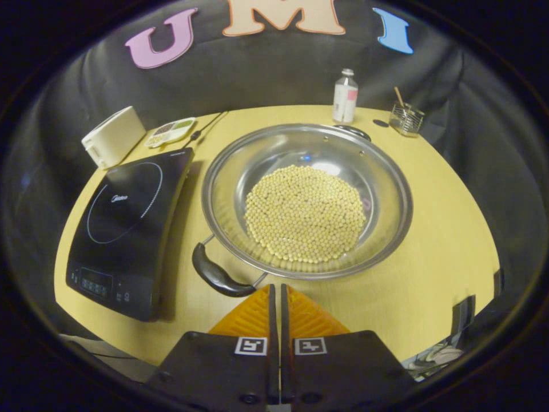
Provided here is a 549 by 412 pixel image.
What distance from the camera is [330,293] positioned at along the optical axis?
198 mm

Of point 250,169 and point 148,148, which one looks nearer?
point 250,169

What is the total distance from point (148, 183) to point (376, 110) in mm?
770

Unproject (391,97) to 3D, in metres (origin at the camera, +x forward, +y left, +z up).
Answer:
(0.476, -0.442, 0.475)

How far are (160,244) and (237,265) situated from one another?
108 millimetres

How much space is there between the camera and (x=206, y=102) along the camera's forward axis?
0.515 meters

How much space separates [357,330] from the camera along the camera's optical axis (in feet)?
0.529

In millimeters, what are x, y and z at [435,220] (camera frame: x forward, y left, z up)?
(245, -301, -29)

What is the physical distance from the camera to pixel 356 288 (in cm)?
19.8

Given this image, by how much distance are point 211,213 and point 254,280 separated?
111 millimetres

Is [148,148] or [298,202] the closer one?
[298,202]

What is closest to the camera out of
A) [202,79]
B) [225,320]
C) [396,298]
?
[225,320]

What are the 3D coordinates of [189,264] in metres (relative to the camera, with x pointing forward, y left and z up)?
(0.234, 0.125, -0.096)

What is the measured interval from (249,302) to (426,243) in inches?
11.49

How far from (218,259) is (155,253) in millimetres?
89

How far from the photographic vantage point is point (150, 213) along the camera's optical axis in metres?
0.230

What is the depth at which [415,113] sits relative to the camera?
1.148ft

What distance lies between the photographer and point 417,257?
0.690 ft

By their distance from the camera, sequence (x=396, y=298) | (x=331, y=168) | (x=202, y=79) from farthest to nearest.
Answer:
(x=202, y=79), (x=331, y=168), (x=396, y=298)

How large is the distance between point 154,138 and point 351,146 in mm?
572

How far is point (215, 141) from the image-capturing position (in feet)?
1.434

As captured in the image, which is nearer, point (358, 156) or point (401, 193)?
point (401, 193)

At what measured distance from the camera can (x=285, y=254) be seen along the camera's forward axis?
228 mm
